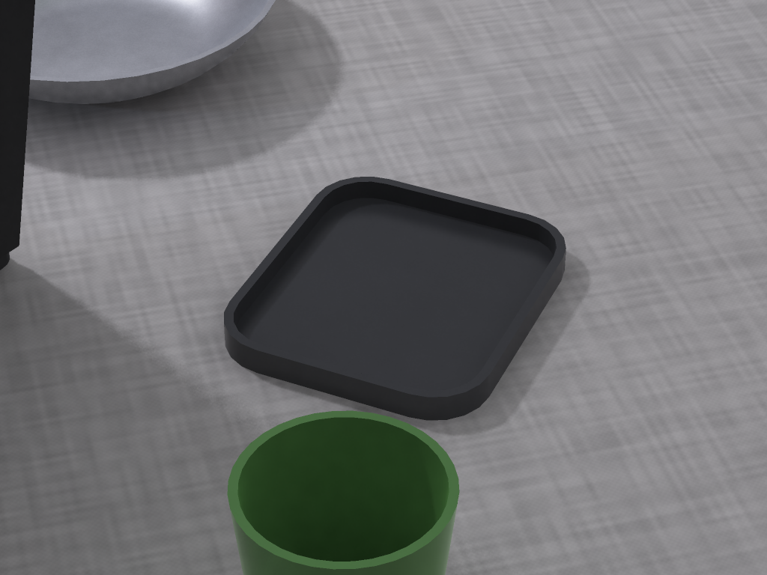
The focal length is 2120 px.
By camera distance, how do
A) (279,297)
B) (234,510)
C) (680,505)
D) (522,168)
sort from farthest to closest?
(522,168) → (279,297) → (680,505) → (234,510)

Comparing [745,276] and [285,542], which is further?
[745,276]

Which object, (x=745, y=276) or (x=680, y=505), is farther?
(x=745, y=276)

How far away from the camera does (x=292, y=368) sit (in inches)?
31.34

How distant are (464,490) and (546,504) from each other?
0.030 m

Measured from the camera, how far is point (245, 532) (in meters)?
0.596

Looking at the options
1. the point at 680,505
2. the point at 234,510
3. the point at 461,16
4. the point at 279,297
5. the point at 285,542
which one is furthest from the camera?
the point at 461,16

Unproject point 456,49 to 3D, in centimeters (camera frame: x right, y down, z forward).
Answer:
(3.4, -11.2, 99.4)

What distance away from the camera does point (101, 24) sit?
1004 millimetres

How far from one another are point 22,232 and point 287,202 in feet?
0.365

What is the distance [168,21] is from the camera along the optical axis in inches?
39.61

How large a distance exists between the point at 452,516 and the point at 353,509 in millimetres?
59

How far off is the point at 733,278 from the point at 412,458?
10.33 inches

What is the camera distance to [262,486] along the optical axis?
63.2 centimetres

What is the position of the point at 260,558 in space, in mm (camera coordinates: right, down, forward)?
(-35, 76, 596)

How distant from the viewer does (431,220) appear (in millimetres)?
879

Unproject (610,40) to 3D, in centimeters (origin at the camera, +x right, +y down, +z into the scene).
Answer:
(10.8, -11.7, 100.1)

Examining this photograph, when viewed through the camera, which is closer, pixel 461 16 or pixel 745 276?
pixel 745 276

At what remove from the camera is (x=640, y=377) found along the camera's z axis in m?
0.804

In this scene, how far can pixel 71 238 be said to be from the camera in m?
0.874

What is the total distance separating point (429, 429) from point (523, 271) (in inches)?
3.97

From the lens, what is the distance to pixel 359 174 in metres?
0.911

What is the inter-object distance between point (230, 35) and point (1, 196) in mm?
189
